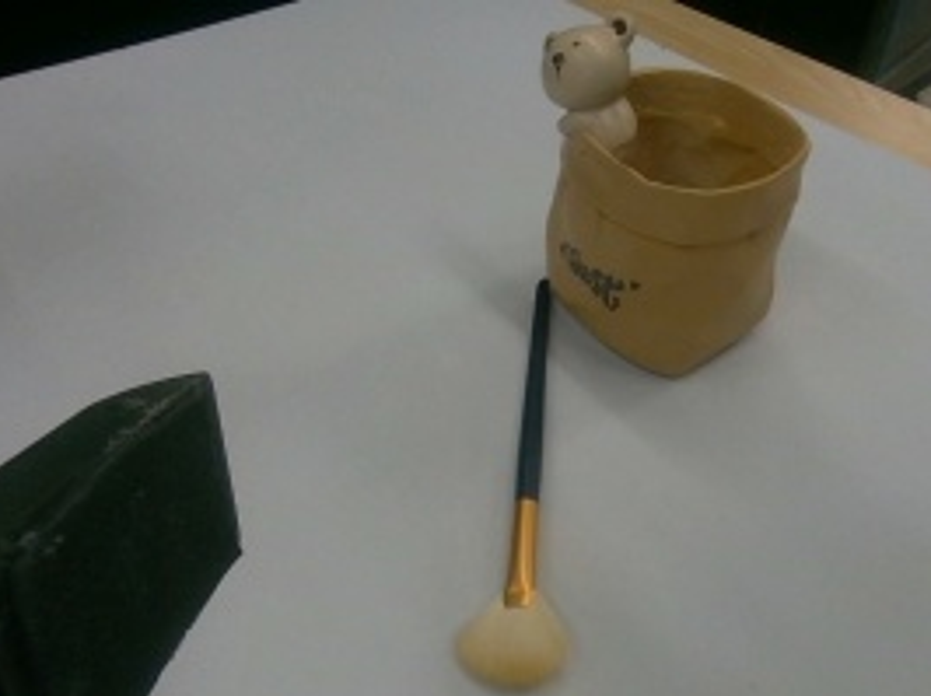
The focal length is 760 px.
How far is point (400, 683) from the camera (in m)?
0.198
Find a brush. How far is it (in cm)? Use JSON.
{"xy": [523, 487], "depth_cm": 23.4}
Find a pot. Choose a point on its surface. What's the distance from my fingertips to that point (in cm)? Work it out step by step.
Where the fingertips would meet: pixel (615, 463), depth ≈ 11.2 cm
Pot: pixel (673, 218), depth ≈ 22.1 cm
Ahead = object depth - fingertip depth = 22.1 - 11.2 = 10.9 cm
Right of the fingertips ≈ 2.6 cm
Down from the fingertips ≈ -6.5 cm
Straight-line distance = √(ahead² + right² + down²) = √(10.9² + 2.6² + (-6.5)²) = 13.0 cm
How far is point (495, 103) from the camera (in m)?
0.412
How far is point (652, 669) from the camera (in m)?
0.201
